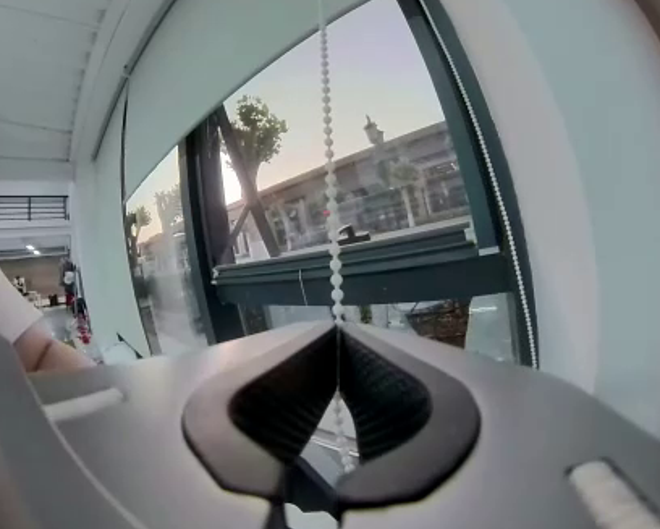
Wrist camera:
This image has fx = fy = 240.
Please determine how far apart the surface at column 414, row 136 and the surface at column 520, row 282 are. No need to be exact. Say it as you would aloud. thirteen inches
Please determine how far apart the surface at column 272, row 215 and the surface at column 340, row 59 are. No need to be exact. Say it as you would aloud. eighteen inches
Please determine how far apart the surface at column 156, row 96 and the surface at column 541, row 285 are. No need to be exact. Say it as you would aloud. fifty-seven inches
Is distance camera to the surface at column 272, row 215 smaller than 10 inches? no
